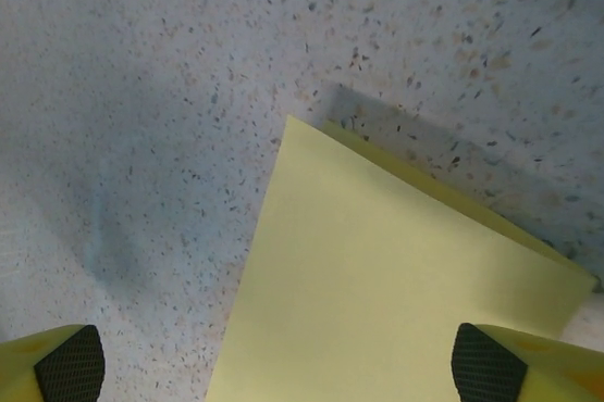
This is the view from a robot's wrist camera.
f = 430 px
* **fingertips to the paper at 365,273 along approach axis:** 0.045 metres
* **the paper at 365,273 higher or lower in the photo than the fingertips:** higher
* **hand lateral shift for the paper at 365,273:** right by 0.029 metres
